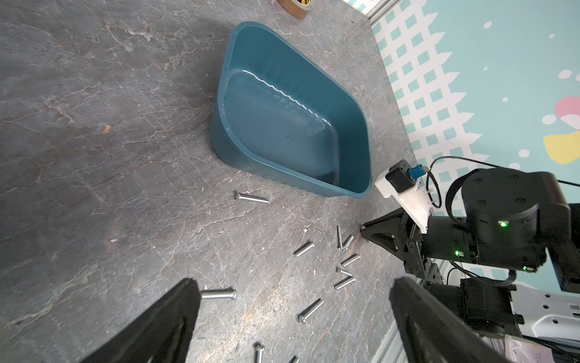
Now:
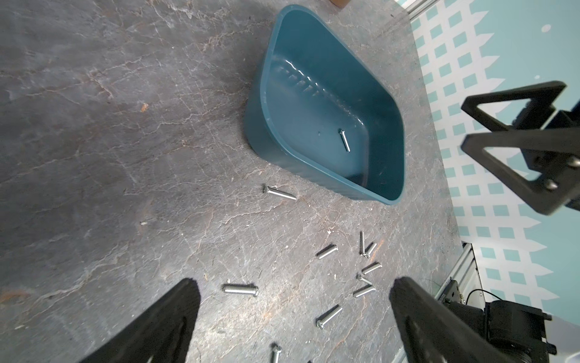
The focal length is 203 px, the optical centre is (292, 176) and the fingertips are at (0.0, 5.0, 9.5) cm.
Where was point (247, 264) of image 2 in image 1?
[223, 269]
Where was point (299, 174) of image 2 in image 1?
[270, 178]
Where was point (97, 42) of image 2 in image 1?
[53, 70]
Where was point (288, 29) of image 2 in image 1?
[244, 44]
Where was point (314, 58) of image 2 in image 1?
[275, 68]
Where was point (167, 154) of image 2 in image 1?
[134, 171]
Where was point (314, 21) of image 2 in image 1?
[268, 35]
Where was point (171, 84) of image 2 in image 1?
[133, 104]
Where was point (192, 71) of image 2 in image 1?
[154, 90]
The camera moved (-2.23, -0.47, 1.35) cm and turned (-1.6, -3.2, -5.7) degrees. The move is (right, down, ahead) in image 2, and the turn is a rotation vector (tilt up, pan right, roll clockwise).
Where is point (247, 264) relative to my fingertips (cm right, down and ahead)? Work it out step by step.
Match in image 1: (223, 269)
Lens distortion: small
Without the rotation = (223, 269) rotated by (1.6, 3.2, 5.7) degrees = (228, 254)
Disparity in x = 228 − 247 = -19 px
Pixels from centre = 228 − 292 = -64 px
Depth = (focal length × move right − pixels from centre × move ahead) / disparity = (203 × (-2.23) − (-64) × 1.35) / (-19) = (-452.69 − (-86.4)) / (-19) = -366.29 / (-19) = 19.3 cm
Right of the camera ≈ -4.3 cm
Down from the camera ≈ 7.9 cm
From the fingertips = (right, down, depth) − fingertips = (-4.3, 7.9, 19.3) − (0.0, 5.0, 9.5) = (-4.3, 2.9, 9.8) cm
Between the fingers? no
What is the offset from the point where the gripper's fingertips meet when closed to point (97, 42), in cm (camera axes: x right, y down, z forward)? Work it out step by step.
Match in image 1: (53, 70)
Lens distortion: small
Without the rotation = (53, 70) rotated by (1.6, 3.2, 5.7) degrees = (86, 47)
Disparity in x = 86 − 97 = -11 px
Pixels from centre = 86 − 292 = -206 px
Depth = (focal length × move right − pixels from centre × move ahead) / disparity = (203 × (-2.23) − (-206) × 1.35) / (-11) = (-452.69 − (-278.1)) / (-11) = -174.59 / (-11) = 15.9 cm
Right of the camera ≈ -15.4 cm
Down from the camera ≈ -9.9 cm
From the fingertips = (right, down, depth) − fingertips = (-15.4, -9.9, 15.9) − (0.0, 5.0, 9.5) = (-15.4, -14.9, 6.4) cm
Between the fingers? no
